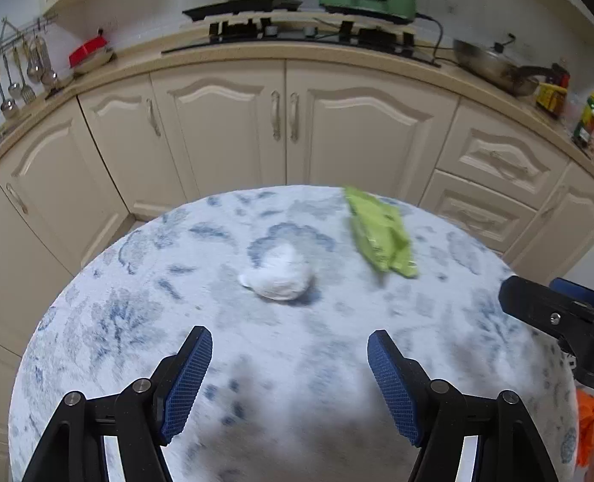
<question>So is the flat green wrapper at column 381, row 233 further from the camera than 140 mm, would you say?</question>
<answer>Yep</answer>
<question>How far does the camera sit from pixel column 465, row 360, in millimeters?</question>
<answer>About 158 mm</answer>
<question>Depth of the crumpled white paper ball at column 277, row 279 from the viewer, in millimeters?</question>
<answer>About 174 mm</answer>
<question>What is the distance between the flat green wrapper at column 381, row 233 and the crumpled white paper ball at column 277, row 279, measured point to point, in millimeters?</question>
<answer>About 83 mm</answer>
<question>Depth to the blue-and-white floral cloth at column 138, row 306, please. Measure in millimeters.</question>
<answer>About 181 mm</answer>
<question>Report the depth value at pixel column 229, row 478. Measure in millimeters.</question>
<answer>About 108 mm</answer>
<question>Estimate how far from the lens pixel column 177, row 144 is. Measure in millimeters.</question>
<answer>About 761 mm</answer>
